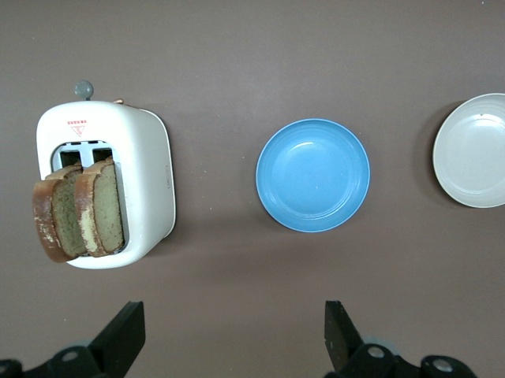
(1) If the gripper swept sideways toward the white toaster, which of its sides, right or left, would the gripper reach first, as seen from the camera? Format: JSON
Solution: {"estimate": "right"}
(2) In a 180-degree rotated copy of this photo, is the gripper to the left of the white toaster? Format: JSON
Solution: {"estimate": "yes"}
